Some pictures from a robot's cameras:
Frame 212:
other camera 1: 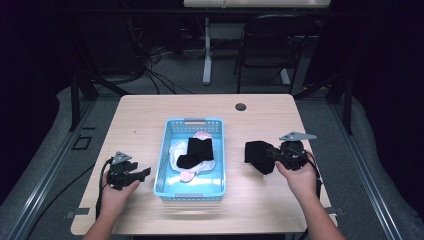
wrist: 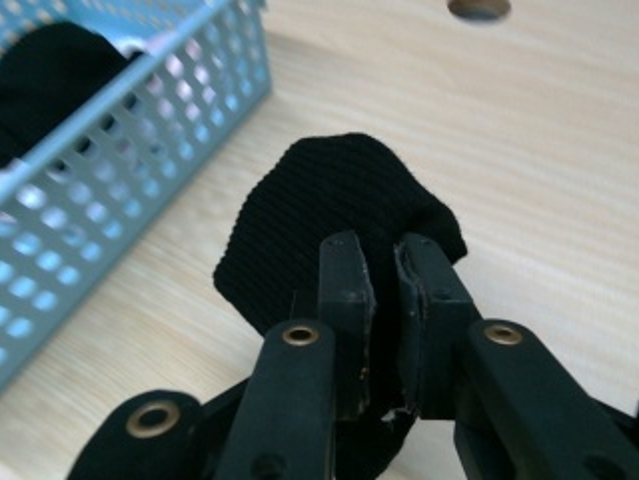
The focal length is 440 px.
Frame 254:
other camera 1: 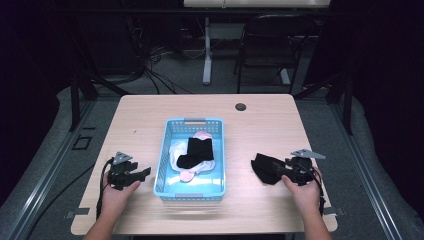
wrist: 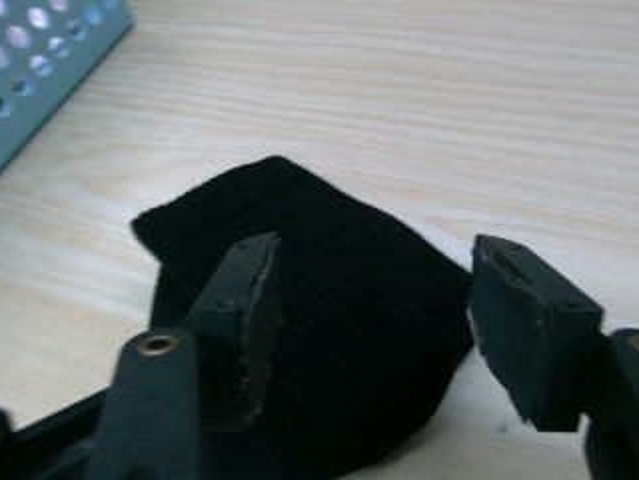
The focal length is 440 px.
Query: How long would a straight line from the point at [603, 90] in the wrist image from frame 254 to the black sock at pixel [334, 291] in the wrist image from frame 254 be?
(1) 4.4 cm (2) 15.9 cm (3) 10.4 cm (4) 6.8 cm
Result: 2
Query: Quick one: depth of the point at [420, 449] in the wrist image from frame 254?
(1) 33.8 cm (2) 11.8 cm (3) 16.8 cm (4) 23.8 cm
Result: 2
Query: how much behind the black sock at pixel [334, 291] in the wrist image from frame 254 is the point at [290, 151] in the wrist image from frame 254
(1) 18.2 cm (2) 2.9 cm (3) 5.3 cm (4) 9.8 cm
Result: 3
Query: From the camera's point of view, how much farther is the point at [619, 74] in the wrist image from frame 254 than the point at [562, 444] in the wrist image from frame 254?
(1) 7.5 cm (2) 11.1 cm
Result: 1
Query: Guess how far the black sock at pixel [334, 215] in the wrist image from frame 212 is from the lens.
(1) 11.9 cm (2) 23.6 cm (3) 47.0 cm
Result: 1
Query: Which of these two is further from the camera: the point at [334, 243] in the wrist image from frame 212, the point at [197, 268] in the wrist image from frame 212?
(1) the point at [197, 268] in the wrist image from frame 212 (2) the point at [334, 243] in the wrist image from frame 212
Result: 1
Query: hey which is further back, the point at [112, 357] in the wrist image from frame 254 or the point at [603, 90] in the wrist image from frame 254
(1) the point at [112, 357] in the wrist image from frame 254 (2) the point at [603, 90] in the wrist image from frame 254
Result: 2
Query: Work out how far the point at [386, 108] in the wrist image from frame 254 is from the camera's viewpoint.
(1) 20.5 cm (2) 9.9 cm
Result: 1
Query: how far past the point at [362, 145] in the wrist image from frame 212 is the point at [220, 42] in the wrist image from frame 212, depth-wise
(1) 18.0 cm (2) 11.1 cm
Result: 2
